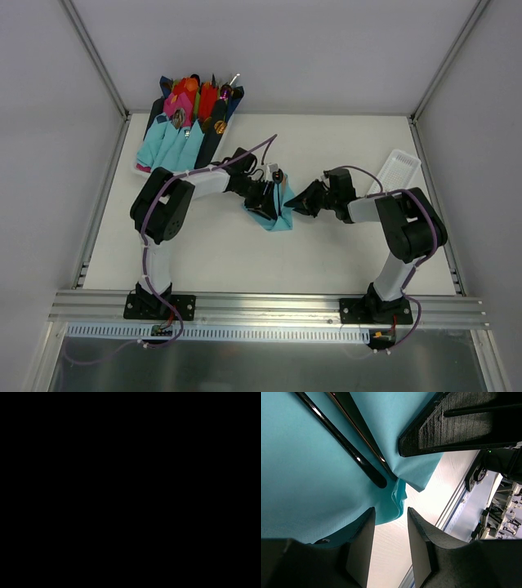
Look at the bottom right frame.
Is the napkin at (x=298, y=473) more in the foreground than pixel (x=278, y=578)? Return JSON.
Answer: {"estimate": false}
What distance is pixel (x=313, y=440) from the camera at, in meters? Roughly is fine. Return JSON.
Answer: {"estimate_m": 0.11}
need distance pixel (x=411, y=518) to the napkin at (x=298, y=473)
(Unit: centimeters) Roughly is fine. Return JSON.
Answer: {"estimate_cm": 9}
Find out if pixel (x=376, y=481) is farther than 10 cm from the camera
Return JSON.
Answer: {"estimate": true}
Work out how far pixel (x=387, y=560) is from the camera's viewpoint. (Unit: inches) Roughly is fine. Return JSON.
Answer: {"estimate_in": 9}
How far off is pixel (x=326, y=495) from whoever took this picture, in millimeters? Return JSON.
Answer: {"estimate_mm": 131}
